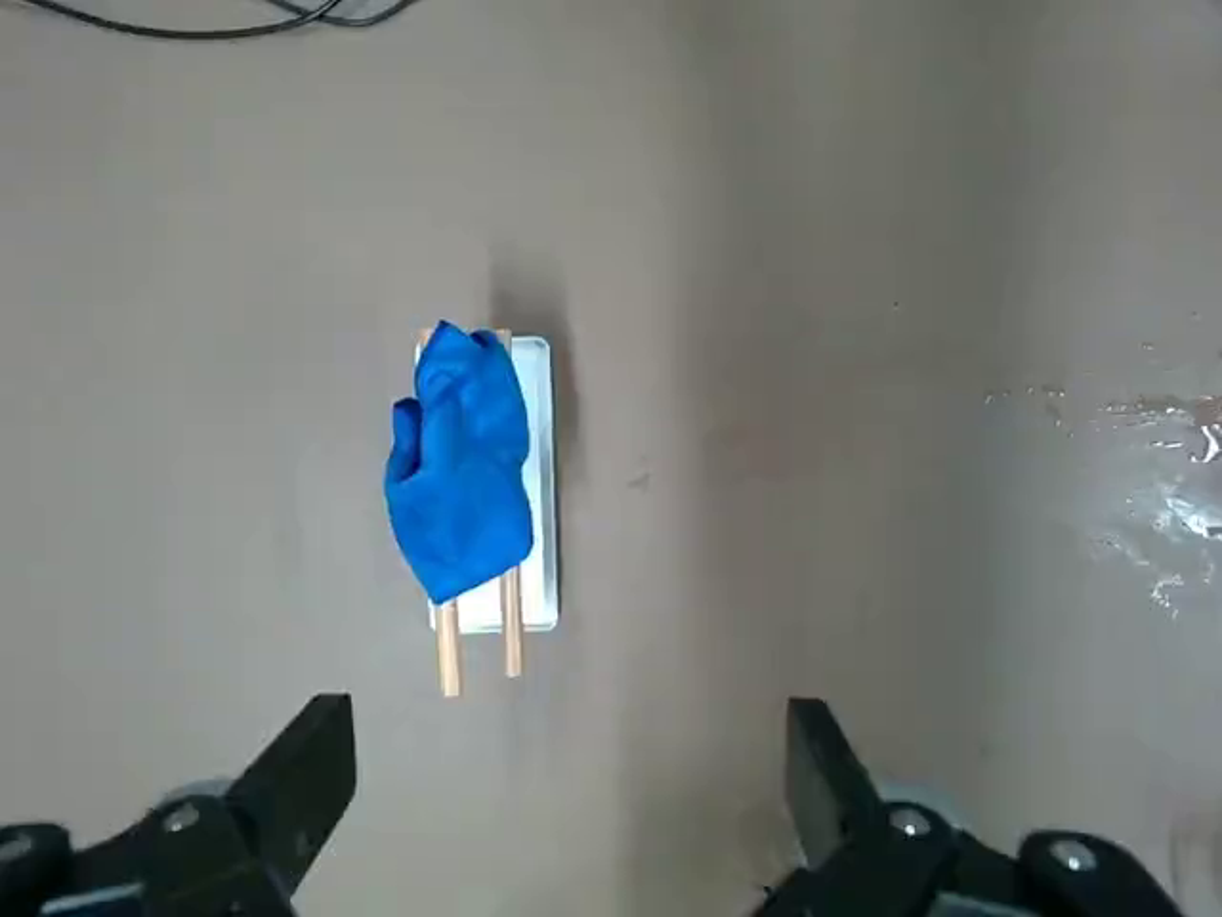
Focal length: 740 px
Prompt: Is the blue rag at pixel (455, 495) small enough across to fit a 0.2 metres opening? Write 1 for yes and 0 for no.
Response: 1

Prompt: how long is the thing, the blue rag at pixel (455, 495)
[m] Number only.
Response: 0.162

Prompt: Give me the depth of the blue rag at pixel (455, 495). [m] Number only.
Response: 0.434

